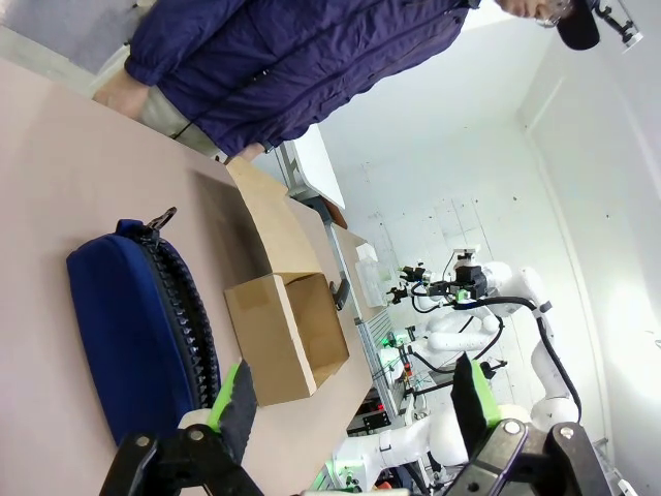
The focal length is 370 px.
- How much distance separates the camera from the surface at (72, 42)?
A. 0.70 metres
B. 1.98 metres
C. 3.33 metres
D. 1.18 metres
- D
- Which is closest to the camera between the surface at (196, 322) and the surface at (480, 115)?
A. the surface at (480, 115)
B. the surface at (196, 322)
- B
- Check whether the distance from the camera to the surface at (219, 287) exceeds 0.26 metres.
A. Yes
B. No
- A
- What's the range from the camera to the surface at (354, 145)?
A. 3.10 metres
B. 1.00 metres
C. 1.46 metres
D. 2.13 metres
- A
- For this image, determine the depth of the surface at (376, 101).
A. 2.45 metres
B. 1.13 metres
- A
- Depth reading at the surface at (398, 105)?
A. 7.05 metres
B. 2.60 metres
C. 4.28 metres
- B
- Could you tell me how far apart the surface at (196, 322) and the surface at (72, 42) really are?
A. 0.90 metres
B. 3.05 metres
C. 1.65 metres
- C
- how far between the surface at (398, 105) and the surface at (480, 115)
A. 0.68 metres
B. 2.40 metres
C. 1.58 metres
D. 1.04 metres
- D
